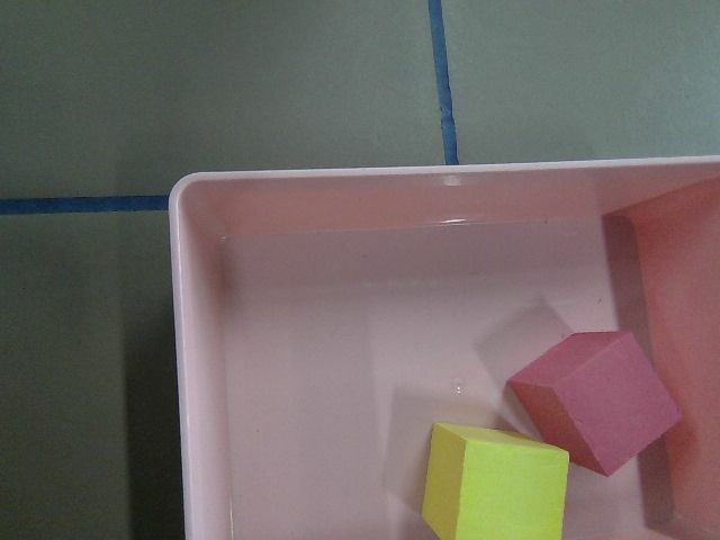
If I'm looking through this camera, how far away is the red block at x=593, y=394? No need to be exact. Roughly 31 cm.
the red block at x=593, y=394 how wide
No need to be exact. It measures about 8 cm.
